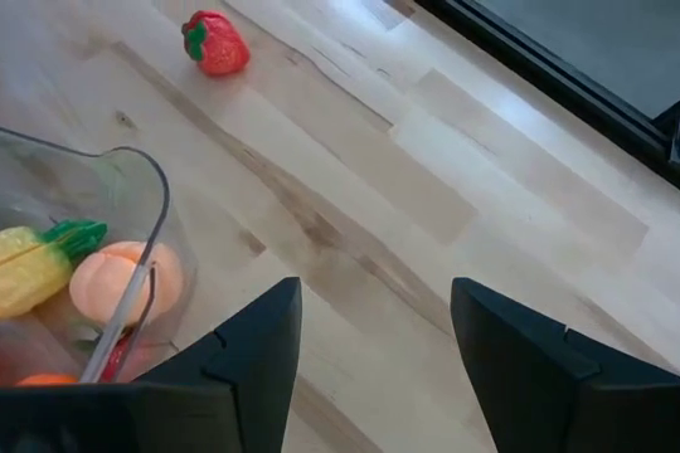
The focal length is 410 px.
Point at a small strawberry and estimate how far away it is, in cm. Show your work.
Pixel: (217, 49)
Opposite edges: (195, 61), (233, 28)
Apparent size = √((233 - 195)² + (61 - 28)²) = 50 px
Real size ≈ 3.9 cm
Depth = focal length × real size / apparent size = 410 × 3.9 / 50 = 32.0 cm
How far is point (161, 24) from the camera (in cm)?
35.5
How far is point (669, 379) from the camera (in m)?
0.06
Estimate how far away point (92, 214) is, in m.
0.28
